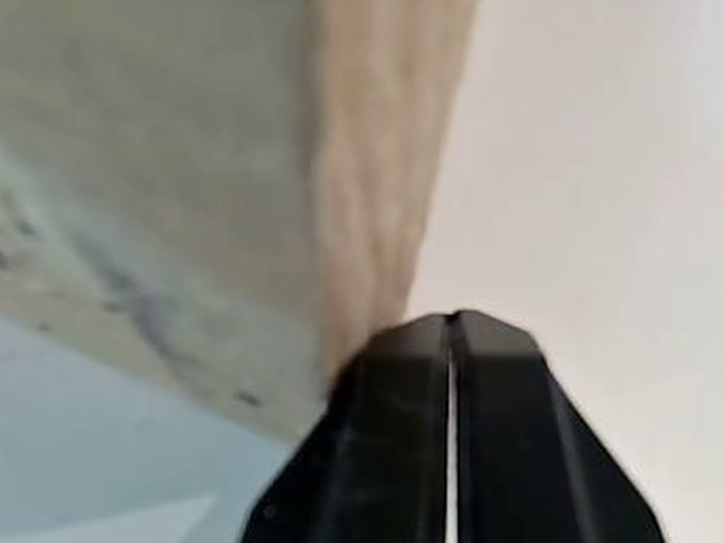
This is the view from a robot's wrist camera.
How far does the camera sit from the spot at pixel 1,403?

95 millimetres or so.

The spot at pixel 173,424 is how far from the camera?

Somewhere near 94 millimetres.

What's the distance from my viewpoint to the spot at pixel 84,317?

About 100 millimetres.

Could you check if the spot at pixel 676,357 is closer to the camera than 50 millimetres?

No.

